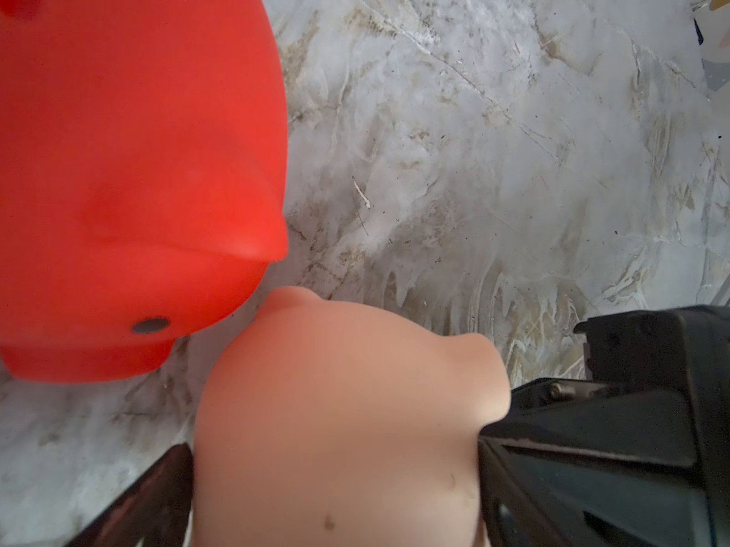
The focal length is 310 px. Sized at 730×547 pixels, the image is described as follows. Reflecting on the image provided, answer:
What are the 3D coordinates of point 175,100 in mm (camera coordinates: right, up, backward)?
(-34, 29, -53)

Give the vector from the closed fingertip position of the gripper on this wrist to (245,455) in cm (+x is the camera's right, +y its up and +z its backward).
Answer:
(-2.1, 1.1, 2.0)

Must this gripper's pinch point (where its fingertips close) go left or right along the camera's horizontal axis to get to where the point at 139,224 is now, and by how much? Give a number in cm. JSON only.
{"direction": "left", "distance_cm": 2.6}

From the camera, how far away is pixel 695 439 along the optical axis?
105 mm

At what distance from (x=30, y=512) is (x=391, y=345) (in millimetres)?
157

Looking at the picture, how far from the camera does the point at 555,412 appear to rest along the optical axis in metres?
0.111

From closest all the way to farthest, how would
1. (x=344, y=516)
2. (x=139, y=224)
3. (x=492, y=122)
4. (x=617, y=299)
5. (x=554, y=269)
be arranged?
1. (x=139, y=224)
2. (x=344, y=516)
3. (x=492, y=122)
4. (x=554, y=269)
5. (x=617, y=299)

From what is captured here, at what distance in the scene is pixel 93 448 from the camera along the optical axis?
117 mm

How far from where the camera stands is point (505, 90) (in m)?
0.243

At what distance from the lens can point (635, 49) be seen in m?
0.331

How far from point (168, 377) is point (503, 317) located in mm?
219

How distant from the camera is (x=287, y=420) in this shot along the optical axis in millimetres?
75

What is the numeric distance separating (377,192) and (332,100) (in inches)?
2.11

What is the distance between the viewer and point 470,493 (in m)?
0.082

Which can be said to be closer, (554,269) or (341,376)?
(341,376)

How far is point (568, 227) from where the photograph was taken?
0.277 m

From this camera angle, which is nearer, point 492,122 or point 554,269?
point 492,122

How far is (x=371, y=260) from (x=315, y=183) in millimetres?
52

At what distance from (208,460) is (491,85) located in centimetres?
26.9

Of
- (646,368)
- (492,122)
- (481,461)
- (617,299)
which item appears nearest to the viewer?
(481,461)

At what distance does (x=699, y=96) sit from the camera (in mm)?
398

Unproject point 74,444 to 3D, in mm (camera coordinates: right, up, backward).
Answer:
(-120, -66, -114)

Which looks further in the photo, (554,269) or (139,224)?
(554,269)

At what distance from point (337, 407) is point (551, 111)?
11.44 inches

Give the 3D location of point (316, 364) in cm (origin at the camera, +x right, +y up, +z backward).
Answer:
(-1.4, -2.3, -8.2)

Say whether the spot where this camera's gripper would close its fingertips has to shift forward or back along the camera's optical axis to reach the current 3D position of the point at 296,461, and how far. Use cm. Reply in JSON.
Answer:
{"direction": "back", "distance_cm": 2.1}

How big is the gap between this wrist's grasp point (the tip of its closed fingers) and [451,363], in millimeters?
44
